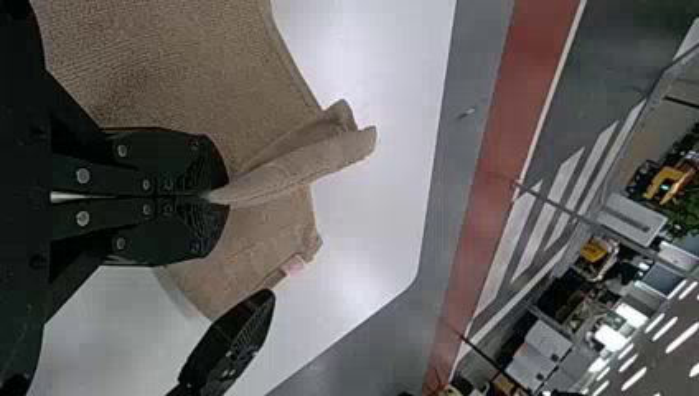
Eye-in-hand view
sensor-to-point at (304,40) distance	32.8 centimeters
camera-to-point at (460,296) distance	407.6 centimeters
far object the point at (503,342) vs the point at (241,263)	the point at (503,342)
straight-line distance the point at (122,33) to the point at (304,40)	14.7 centimeters
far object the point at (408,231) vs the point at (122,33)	the point at (408,231)
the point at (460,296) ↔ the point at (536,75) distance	253.7 centimeters
